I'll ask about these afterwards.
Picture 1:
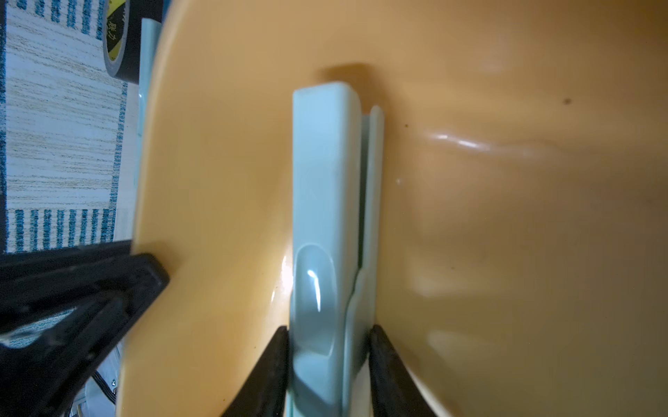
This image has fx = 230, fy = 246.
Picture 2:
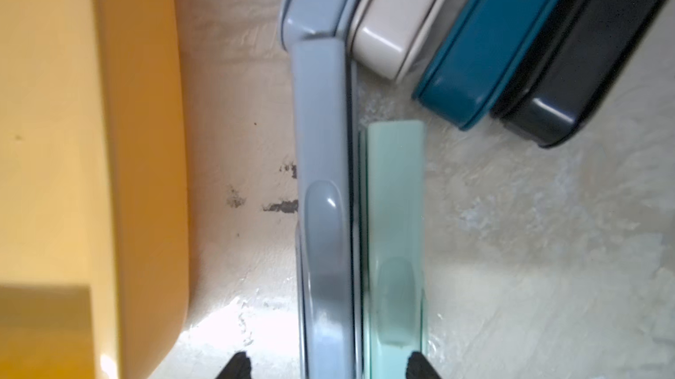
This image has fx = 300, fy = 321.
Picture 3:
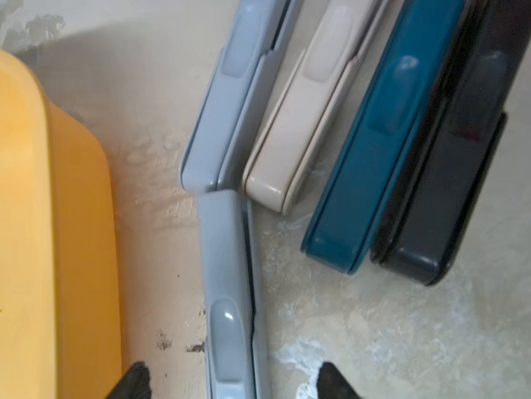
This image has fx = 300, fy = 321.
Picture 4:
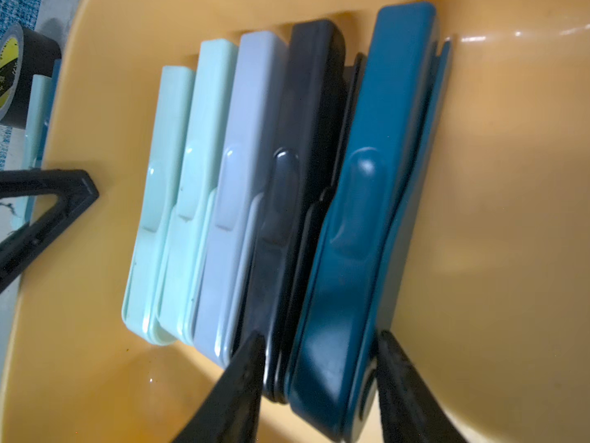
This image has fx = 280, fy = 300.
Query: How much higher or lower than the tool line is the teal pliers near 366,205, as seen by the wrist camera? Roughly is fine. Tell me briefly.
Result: Offset is 0.05 m up.
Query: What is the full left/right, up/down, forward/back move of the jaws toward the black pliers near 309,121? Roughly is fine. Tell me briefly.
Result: It's 0.01 m left, 0.06 m up and 0.04 m forward.
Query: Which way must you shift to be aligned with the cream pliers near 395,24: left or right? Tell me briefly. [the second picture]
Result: Right for the cream pliers near 395,24.
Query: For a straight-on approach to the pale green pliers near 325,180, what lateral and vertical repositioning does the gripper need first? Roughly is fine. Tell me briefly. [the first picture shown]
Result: Slide 0.00 m left and 0.06 m up.
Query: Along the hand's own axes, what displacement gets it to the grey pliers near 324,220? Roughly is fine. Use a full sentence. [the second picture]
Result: The grey pliers near 324,220 are 0.00 m left, 0.03 m up and 0.04 m forward.
